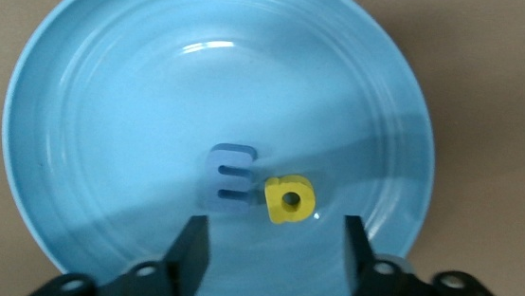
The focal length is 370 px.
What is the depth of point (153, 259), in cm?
20.1
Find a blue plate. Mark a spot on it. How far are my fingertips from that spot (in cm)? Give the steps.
Where the fingertips would meet: pixel (275, 233), depth: about 16.4 cm
Blue plate: pixel (107, 51), depth: about 16.9 cm
Forward = object depth - fingertip depth = 16.9 - 16.4 = 0.5 cm
Right of the fingertips: about -7.8 cm
Down from the fingertips: about -8.2 cm
Distance = sqrt(forward^2 + right^2 + down^2) = sqrt(0.5^2 + (-7.8)^2 + (-8.2)^2) = 11.3 cm
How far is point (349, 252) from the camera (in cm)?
13.5
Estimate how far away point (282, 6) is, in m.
0.159
